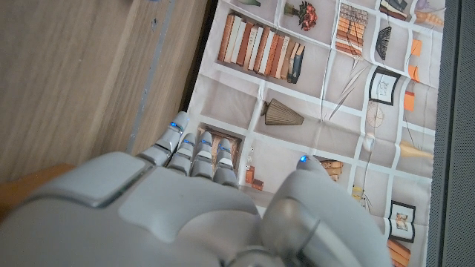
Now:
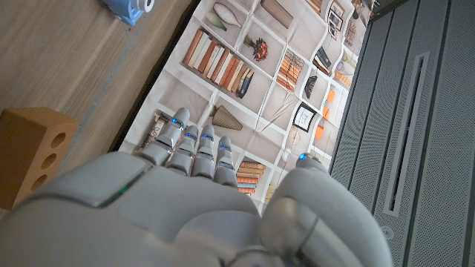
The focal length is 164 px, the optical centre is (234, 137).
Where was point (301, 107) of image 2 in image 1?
[377, 73]
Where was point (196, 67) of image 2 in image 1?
[234, 60]
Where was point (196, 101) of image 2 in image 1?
[242, 102]
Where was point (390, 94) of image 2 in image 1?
out of view
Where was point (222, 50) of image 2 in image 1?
[260, 31]
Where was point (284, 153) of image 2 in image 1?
[366, 140]
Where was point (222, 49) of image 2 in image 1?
[260, 29]
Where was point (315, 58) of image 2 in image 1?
[381, 4]
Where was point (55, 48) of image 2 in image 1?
[39, 55]
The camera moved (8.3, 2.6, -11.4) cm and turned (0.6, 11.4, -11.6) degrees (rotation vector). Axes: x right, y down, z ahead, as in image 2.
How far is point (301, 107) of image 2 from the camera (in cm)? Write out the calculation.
In image 1: (377, 73)
Lens distortion: small, but non-square pixels can throw off triangulation
Depth by eye ≈ 76.3 cm
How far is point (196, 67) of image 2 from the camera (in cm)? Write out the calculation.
In image 1: (234, 60)
Lens distortion: small, but non-square pixels can throw off triangulation
Depth by eye ≈ 59.6 cm
